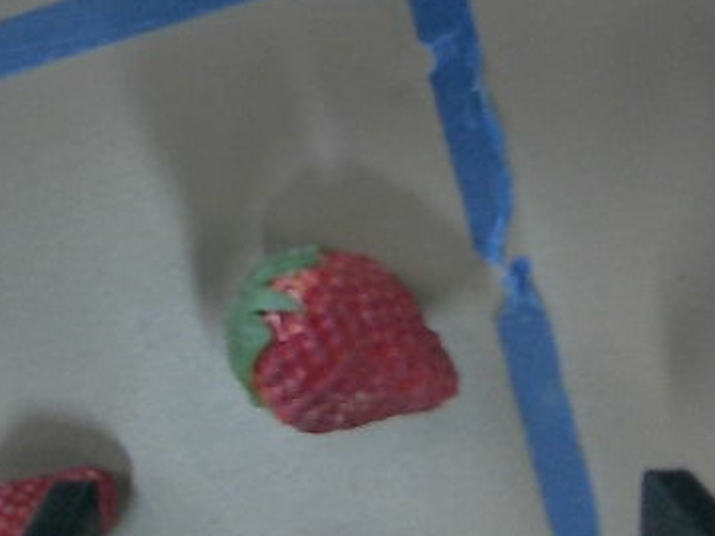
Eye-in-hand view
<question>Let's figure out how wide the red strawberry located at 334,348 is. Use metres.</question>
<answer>0.033 m</answer>
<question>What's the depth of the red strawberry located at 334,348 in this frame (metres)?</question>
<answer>0.148 m</answer>
